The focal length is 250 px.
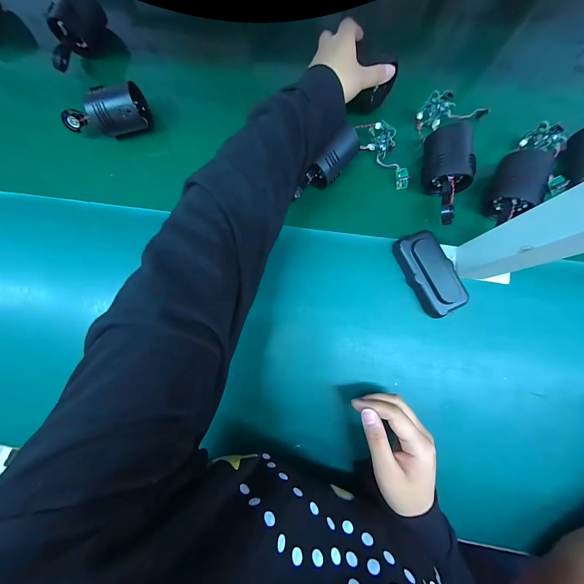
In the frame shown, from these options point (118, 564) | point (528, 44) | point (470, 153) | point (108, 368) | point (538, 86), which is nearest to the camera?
point (118, 564)

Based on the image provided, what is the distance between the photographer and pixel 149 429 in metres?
0.130

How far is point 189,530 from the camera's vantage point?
12.9cm

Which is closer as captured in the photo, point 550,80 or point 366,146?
point 366,146

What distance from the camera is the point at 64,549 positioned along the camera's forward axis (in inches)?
3.55

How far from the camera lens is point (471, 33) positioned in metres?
0.483

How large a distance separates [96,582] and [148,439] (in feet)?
0.159

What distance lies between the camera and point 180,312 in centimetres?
15.4

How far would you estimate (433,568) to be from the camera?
213 millimetres

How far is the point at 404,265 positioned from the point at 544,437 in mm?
262

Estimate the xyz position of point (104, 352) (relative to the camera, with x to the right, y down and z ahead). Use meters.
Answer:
(-0.106, 0.034, 0.139)

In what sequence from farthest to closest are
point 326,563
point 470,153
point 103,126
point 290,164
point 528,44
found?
point 528,44 > point 103,126 > point 470,153 > point 290,164 > point 326,563

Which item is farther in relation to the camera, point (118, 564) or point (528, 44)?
point (528, 44)

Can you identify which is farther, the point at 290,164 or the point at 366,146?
the point at 366,146

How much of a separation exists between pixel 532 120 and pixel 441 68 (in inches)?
9.03

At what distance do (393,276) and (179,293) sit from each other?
10.41 inches

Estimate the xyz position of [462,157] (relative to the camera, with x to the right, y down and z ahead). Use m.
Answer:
(0.207, -0.163, 0.300)

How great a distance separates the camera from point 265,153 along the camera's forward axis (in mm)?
206

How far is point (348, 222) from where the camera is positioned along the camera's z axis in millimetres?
378

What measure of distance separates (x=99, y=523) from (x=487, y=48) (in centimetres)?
82.4

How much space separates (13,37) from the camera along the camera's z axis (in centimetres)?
44.6

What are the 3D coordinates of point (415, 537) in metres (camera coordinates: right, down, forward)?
(0.112, 0.222, 0.223)

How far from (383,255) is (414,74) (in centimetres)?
55.3
